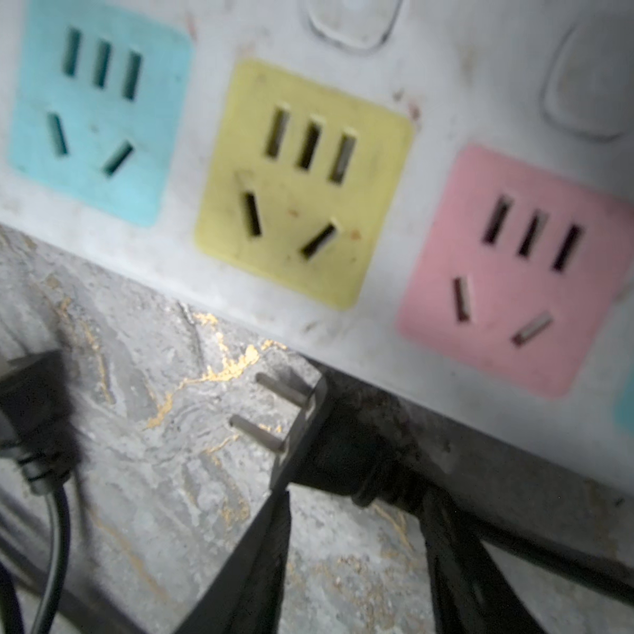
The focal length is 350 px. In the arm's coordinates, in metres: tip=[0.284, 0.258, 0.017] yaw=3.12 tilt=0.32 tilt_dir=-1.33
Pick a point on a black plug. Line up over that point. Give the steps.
Black plug: at (334, 434)
Where the gripper would land: (362, 510)
Offset right in the picture ≈ -0.007 m
Offset up in the picture ≈ 0.022 m
Picture right, in the arm's axes = (cos(yaw), sin(yaw)) = (cos(3.12), sin(3.12)) = (-1.000, 0.022)
Picture up, in the arm's axes = (-sin(yaw), cos(yaw)) = (-0.022, -1.000)
Move = offset right × picture right + offset up × picture up = -0.007 × (-1.000, 0.022) + 0.022 × (-0.022, -1.000) = (0.007, -0.022) m
Target = tip + move = (0.284, 0.258) + (0.007, -0.022) = (0.291, 0.236) m
Distance to move = √(0.007² + (-0.022)²) = 0.023 m
Lined up before the move (within 0.02 m)? 0.023 ≥ 0.02, so no
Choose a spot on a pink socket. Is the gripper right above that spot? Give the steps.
Pink socket: at (522, 268)
Where the gripper would land: (362, 510)
Offset right in the picture ≈ 0.030 m
Offset up in the picture ≈ 0.063 m
Picture right, in the arm's axes = (cos(yaw), sin(yaw)) = (cos(3.12), sin(3.12)) = (-1.000, 0.022)
Picture up, in the arm's axes = (-sin(yaw), cos(yaw)) = (-0.022, -1.000)
Move = offset right × picture right + offset up × picture up = 0.030 × (-1.000, 0.022) + 0.063 × (-0.022, -1.000) = (-0.031, -0.062) m
Target = tip + move = (0.284, 0.258) + (-0.031, -0.062) = (0.253, 0.196) m
Distance to move = √((-0.031)² + (-0.062)²) = 0.069 m
Lined up (within 0.02 m)? 0.069 ≥ 0.02, so no
